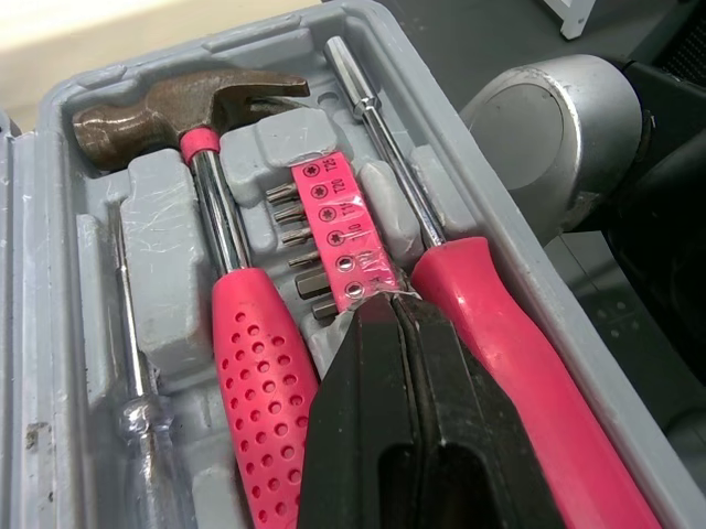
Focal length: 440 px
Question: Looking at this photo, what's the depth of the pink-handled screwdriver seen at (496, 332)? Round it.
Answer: 9cm

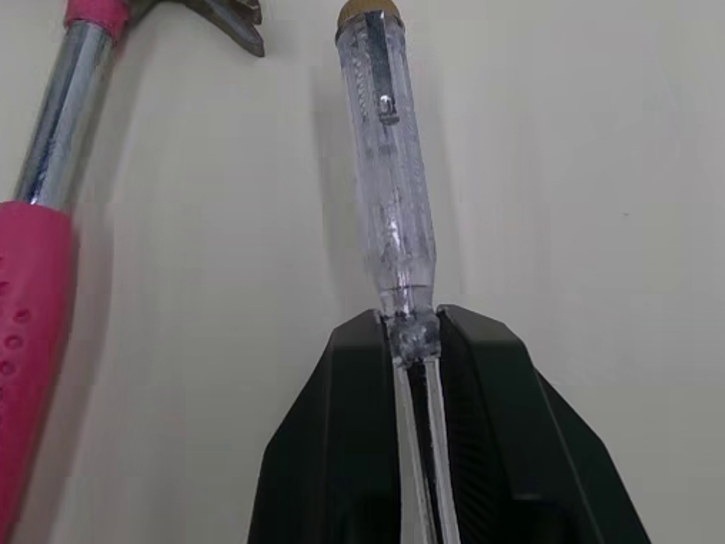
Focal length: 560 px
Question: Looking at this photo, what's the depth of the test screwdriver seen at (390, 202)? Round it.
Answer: 10cm

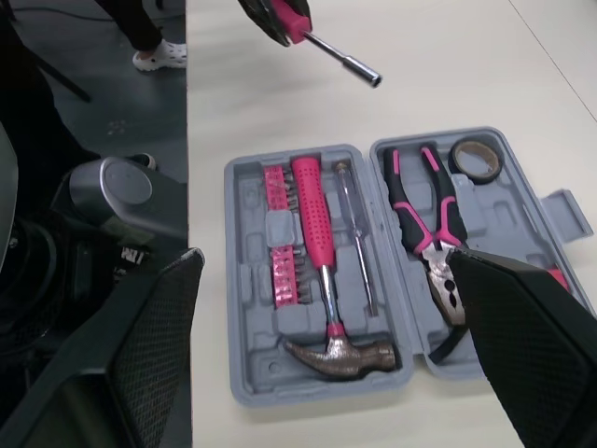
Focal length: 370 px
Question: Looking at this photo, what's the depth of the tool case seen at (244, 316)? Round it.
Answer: 26cm

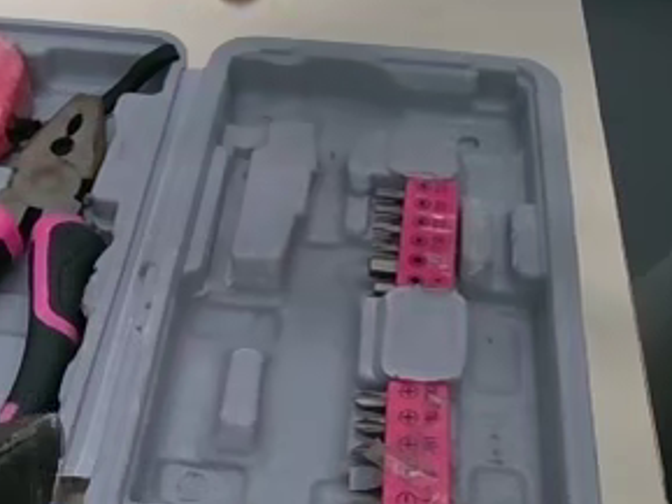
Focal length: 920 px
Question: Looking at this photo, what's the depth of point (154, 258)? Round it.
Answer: 26cm

